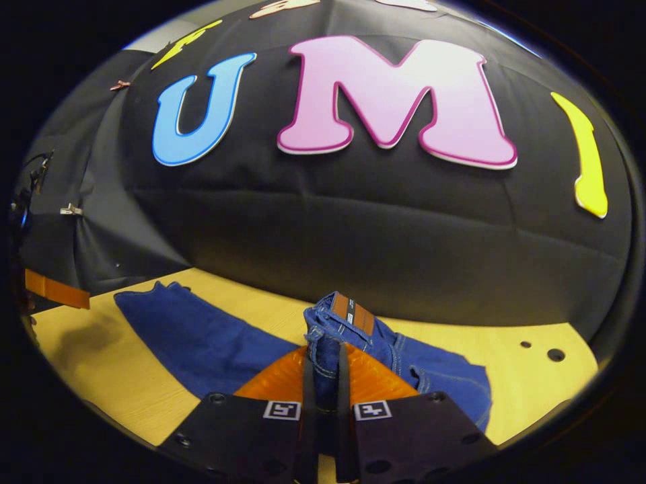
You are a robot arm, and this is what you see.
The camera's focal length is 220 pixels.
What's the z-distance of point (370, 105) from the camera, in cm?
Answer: 24.7 cm.
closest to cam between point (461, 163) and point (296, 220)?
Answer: Point (461, 163).
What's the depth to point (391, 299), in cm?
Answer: 36.9 cm.
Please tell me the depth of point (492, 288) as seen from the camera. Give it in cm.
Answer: 27.9 cm.
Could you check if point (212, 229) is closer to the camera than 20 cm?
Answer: No.
